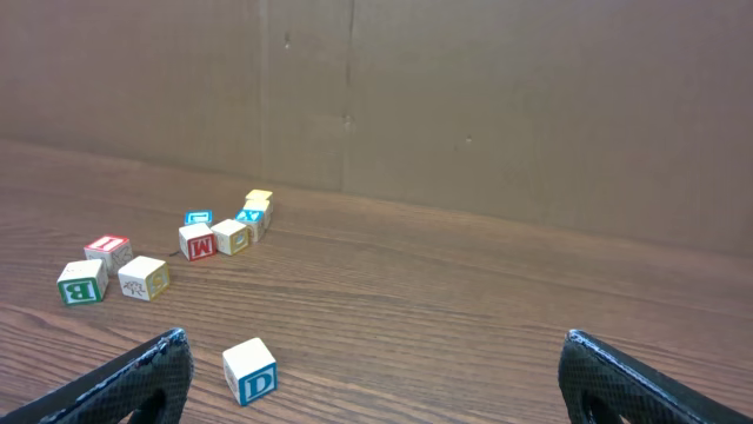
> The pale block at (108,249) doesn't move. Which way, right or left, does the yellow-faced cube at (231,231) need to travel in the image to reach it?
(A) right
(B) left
(B) left
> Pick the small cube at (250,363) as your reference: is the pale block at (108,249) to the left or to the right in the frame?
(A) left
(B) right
(A) left
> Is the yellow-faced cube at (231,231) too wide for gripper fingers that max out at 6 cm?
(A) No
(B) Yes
(A) No
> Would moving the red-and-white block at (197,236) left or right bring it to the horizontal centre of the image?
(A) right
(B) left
(A) right
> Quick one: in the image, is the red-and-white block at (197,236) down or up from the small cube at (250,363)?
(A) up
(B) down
(A) up
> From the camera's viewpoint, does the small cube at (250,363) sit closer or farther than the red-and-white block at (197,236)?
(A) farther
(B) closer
(B) closer
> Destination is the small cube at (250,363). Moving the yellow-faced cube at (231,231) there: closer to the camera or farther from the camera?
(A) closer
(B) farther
(A) closer
